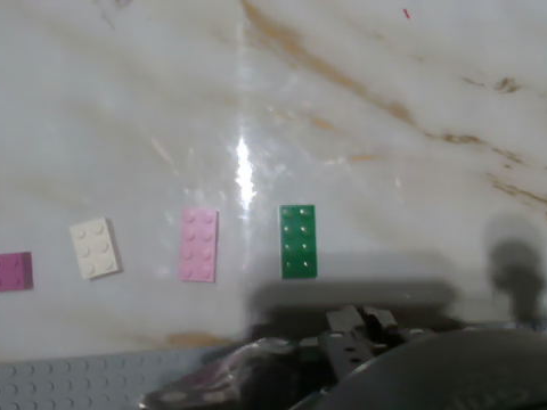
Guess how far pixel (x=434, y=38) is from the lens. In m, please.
0.243 m from the camera.
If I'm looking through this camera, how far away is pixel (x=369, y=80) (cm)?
It's about 24.0 cm away.
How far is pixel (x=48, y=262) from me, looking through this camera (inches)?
It's 8.9 in away.
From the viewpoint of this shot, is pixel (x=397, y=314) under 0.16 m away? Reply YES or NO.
NO.
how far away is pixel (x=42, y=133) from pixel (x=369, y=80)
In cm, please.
The distance is about 15.1 cm.
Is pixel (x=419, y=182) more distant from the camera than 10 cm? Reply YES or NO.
YES.
